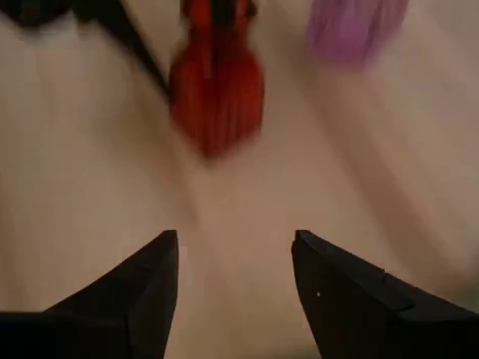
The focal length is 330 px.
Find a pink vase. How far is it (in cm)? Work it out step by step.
Pixel: (353, 25)
Opposite edges: (308, 32), (395, 32)
Size in pixels = 395 - 308 = 87 px
True size: about 6.6 cm
Depth = focal length * true size / size in pixels = 330 * 6.6 / 87 = 25.0 cm
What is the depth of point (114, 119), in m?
0.26
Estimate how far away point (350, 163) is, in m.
0.24
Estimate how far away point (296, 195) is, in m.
0.24
